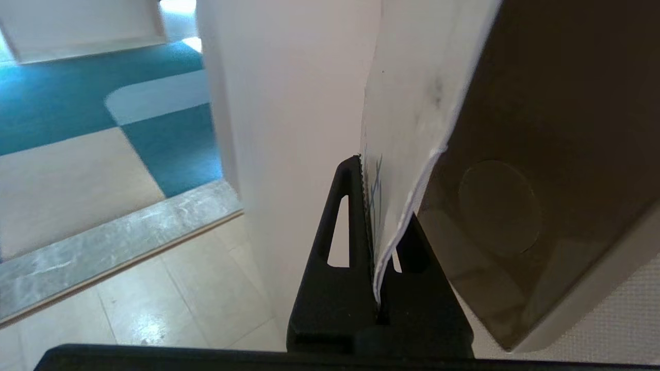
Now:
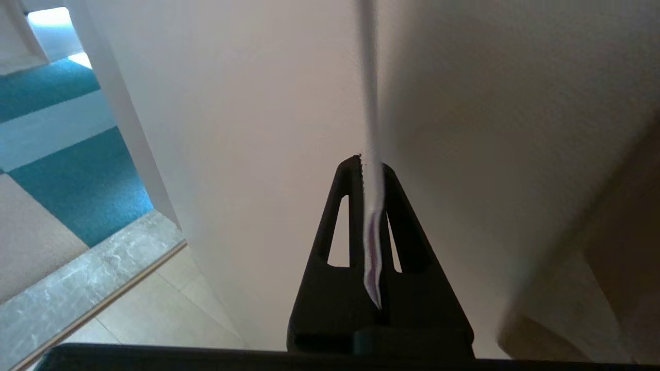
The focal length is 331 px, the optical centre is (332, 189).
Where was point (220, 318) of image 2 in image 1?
[256, 283]
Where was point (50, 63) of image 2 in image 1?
[169, 43]
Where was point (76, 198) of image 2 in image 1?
[165, 156]
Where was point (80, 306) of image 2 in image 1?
[150, 242]
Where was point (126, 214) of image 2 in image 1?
[200, 177]
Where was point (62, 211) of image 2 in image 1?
[152, 164]
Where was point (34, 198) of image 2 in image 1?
[135, 150]
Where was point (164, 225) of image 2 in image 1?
[228, 193]
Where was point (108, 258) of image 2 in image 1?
[178, 210]
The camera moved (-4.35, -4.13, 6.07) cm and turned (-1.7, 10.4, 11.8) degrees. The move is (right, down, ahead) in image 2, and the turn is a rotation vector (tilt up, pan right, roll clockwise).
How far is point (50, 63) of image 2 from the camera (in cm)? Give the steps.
Same point in image 1: (169, 43)
Lens distortion: small
Corrected for the turn = (169, 43) rotated by (1.7, -10.4, -11.8) degrees = (50, 60)
Parallax in y = 60 - 63 = -3 px, too small to triangulate
Estimated depth ≈ 221.3 cm
